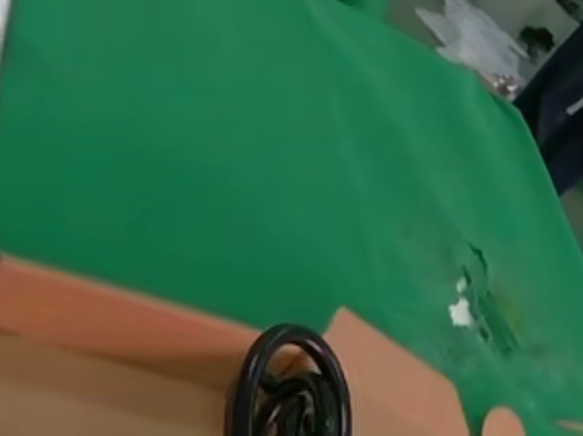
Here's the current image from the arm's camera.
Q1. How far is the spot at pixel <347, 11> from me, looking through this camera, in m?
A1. Depth: 0.921 m.

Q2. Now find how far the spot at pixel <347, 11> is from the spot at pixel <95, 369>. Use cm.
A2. I'd say 60.8 cm.

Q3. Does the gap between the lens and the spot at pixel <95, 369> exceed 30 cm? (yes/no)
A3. Yes

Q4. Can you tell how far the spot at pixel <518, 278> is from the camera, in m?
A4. Its depth is about 0.747 m.

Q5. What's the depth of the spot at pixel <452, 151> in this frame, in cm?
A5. 83.9 cm.

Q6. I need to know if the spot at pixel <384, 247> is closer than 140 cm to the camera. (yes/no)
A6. Yes

